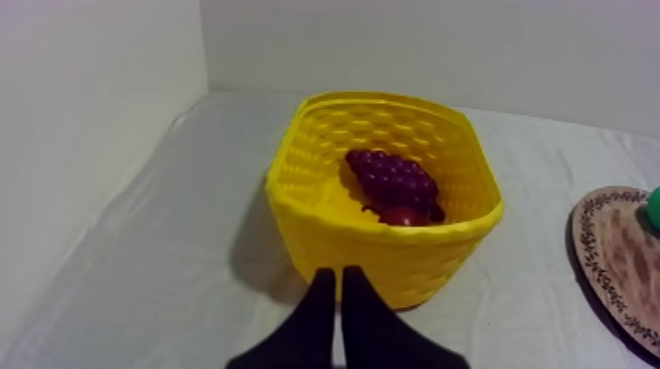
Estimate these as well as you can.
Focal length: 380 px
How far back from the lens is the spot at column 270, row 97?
712 mm

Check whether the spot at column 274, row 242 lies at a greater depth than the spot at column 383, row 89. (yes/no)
No

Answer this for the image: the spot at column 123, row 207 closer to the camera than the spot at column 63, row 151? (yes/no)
No

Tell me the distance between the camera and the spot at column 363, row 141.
468 mm

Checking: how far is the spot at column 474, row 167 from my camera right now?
355 mm

